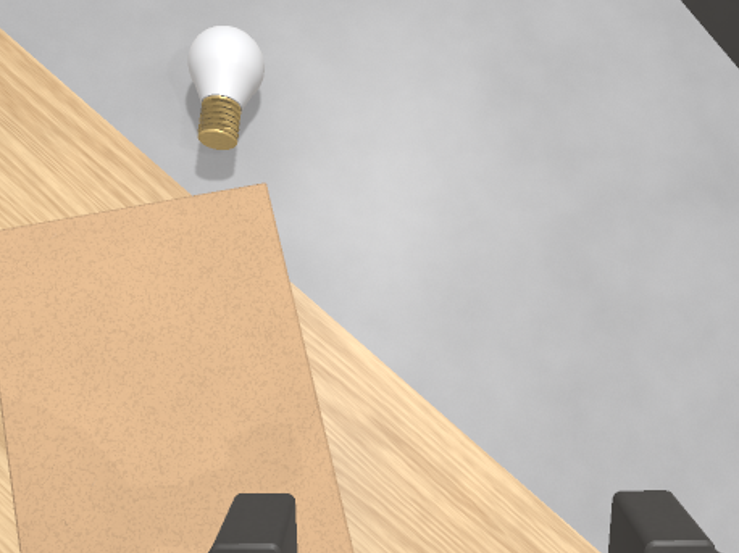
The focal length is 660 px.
Which is further into the scene, the box near (158, 403) or the bulb near (225, 81)?
bulb
Say the depth of point (559, 478). Answer in m. A rough figure will do.
0.27
Work out how far point (589, 550) is from the camera's viewpoint. Answer in m. A rough figure will do.
0.27
What's the depth of point (470, 502) in this frame? Answer in m. A rough figure will do.
0.27
What's the distance from my viewpoint to point (215, 440)? Answer in m. A rough figure will do.
0.21
